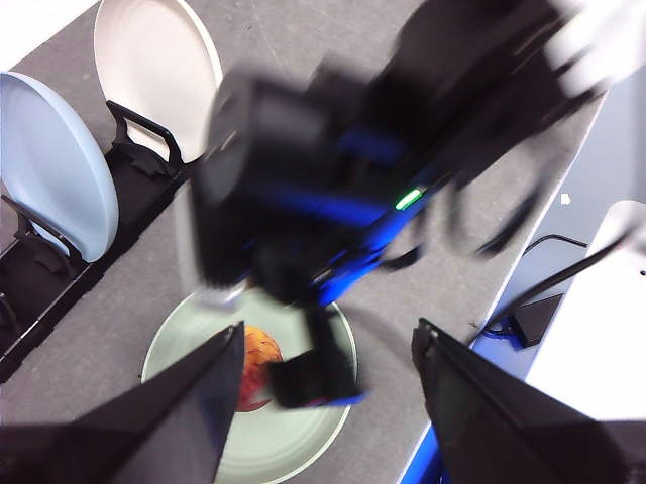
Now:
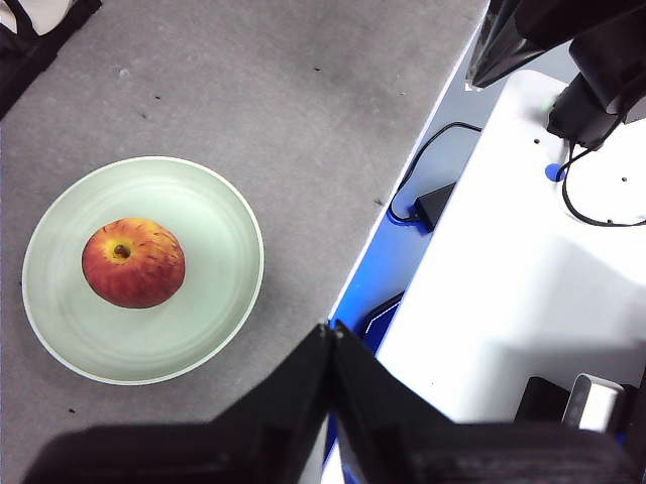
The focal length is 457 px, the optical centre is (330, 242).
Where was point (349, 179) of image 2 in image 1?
[444, 299]
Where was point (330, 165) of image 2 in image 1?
[425, 284]
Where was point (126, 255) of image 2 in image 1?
hidden
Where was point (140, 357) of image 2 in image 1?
[233, 461]
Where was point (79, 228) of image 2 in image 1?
[195, 329]
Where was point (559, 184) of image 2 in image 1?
out of view
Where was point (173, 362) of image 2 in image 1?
[263, 471]
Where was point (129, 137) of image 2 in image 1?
hidden
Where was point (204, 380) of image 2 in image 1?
out of view
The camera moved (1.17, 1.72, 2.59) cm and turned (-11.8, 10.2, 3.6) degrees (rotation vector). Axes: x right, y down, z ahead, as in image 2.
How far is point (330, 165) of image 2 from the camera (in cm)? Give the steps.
Match in image 1: (425, 284)
Lens distortion: small
With the camera's turn undone = (425, 284) rotated by (11.8, -10.2, -3.6) degrees = (342, 186)
Shift in y = 186 − 165 = 21 px
Pixels from centre = 186 − 242 = -56 px
Depth = (focal length × move down − pixels from centre × move ahead) ÷ shift = (457 × 1.72 − (-56) × 2.59) ÷ 21 = (786.04 − (-145.04)) ÷ 21 = 931.08 ÷ 21 = 44.3 cm
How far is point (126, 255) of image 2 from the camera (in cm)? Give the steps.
Match in image 1: hidden, so can't triangulate
Depth ≈ 35.4 cm
